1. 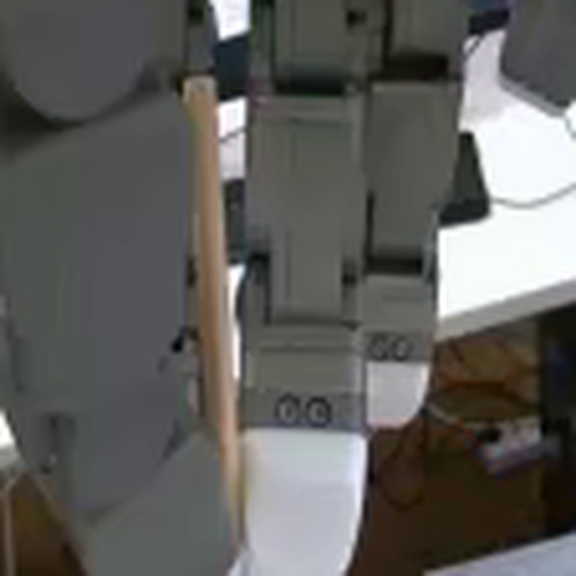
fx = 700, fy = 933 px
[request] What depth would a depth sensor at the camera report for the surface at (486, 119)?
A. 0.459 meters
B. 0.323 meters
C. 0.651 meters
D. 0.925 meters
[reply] D
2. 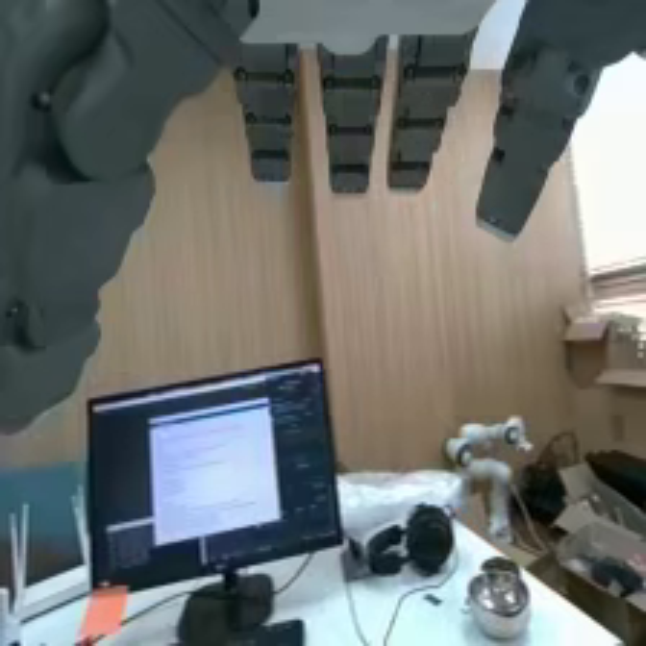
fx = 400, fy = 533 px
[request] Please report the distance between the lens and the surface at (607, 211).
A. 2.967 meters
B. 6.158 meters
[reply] A
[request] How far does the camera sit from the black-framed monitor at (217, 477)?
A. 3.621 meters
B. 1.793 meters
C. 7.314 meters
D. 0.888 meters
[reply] D
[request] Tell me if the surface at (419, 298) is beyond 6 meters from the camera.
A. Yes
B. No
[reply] B
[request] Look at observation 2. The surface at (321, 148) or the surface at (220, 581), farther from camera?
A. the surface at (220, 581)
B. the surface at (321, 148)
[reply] B
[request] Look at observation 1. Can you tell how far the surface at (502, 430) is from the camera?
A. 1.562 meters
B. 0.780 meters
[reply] A
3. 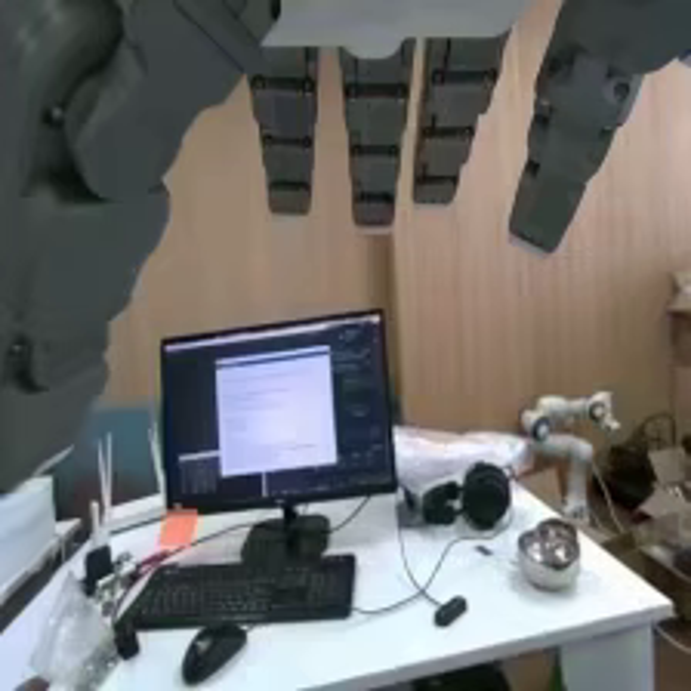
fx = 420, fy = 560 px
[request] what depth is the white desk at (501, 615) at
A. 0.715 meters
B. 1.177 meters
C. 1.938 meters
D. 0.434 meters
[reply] A
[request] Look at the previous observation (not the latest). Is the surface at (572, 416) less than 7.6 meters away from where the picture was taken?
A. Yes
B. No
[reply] A
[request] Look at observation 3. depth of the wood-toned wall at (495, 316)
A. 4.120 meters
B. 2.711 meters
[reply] B
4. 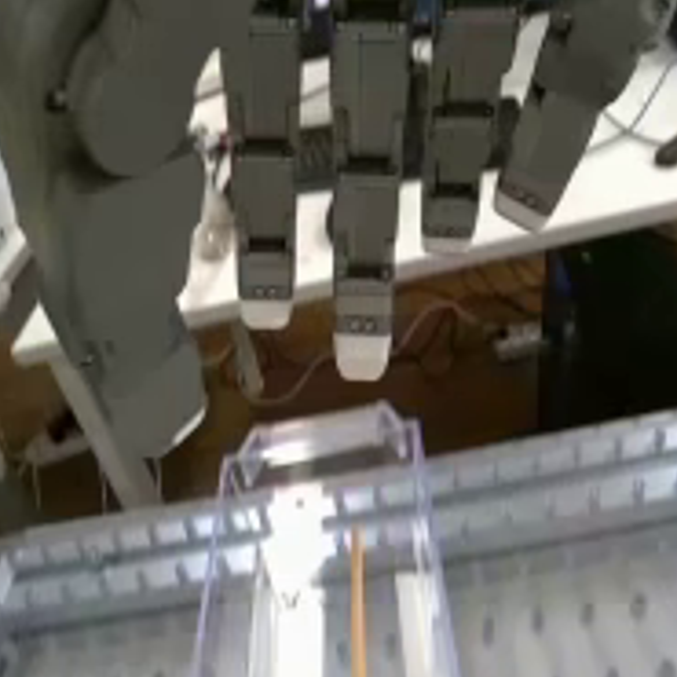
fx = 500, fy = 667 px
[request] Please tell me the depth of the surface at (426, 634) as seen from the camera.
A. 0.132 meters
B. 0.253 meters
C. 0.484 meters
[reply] B
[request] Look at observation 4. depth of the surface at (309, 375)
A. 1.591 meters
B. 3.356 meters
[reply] A
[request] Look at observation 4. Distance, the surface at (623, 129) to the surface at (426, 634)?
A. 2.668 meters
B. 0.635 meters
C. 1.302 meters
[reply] B
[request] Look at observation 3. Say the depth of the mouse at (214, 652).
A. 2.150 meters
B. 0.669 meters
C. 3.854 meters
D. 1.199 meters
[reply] B
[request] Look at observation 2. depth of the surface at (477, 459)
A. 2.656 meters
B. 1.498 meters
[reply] A
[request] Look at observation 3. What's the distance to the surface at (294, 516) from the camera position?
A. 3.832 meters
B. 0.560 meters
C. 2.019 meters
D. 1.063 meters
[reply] D
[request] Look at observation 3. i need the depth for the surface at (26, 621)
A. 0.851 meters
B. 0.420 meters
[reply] A
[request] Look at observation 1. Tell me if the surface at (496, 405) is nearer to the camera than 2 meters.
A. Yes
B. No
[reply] A
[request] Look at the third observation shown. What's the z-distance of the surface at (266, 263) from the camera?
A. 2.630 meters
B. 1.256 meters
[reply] A
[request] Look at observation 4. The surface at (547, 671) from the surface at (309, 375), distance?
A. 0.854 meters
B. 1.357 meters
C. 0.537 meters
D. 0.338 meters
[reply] B
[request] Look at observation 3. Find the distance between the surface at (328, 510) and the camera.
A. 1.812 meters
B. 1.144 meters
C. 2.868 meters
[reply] B
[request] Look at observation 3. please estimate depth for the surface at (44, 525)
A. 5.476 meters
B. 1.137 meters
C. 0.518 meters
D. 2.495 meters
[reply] B
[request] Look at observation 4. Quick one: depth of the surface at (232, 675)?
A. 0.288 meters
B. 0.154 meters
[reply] A
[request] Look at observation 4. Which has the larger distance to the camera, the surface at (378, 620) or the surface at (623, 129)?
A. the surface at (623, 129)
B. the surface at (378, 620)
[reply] A
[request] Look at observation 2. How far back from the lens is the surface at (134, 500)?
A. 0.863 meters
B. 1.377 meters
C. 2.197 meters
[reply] A
